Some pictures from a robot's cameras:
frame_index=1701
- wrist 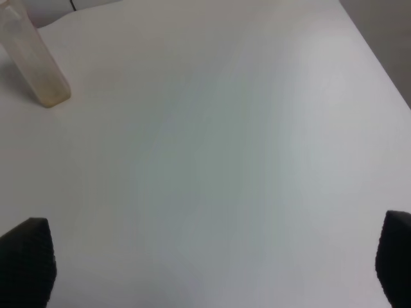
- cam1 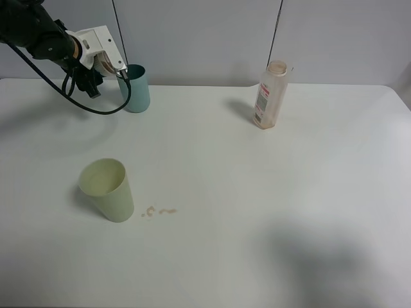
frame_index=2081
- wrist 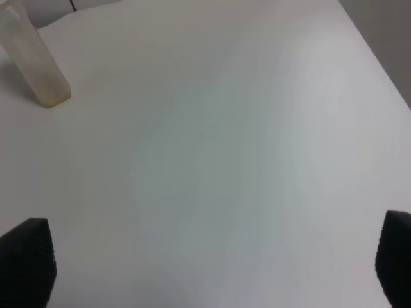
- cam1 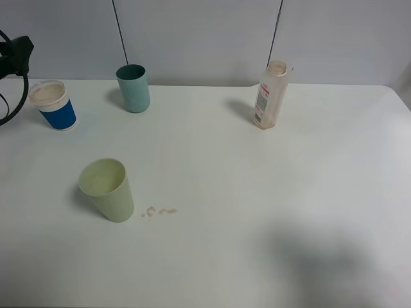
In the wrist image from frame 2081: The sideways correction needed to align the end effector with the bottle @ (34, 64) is 0.202 meters to the left.
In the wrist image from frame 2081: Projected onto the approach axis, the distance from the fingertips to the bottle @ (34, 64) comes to 0.400 meters.
